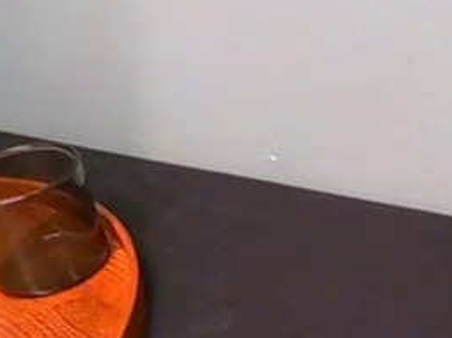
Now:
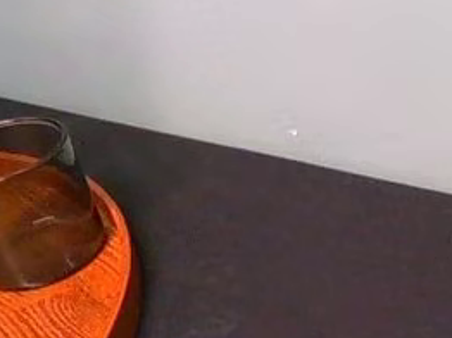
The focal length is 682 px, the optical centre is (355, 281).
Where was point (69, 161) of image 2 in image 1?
[80, 182]
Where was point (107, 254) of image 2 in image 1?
[112, 264]
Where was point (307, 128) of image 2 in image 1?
[287, 153]
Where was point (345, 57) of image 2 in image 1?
[321, 91]
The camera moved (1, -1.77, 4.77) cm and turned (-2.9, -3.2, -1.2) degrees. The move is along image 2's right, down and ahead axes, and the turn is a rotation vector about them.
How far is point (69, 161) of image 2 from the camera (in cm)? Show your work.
Match in image 1: (80, 182)
Lens distortion: small
With the camera's turn undone = (80, 182) rotated by (2.9, 3.2, 1.2) degrees = (124, 144)
Shift in x = 124 - 69 = 55 px
Pixels from centre = 124 - 355 = -231 px
Depth = (focal length * move right - pixels from centre * move ahead) / shift = (682 * 1 - (-231) * 4.77) / 55 = (682 - (-1101.87)) / 55 = 1783.87 / 55 = 32.4 cm
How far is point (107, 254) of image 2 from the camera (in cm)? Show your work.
Match in image 1: (112, 264)
Lens distortion: small
With the camera's turn undone = (112, 264) rotated by (2.9, 3.2, 1.2) degrees = (154, 225)
Shift in x = 154 - 107 = 47 px
Pixels from centre = 154 - 355 = -201 px
Depth = (focal length * move right - pixels from centre * move ahead) / shift = (682 * 1 - (-201) * 4.77) / 47 = (682 - (-958.77)) / 47 = 1640.77 / 47 = 34.9 cm
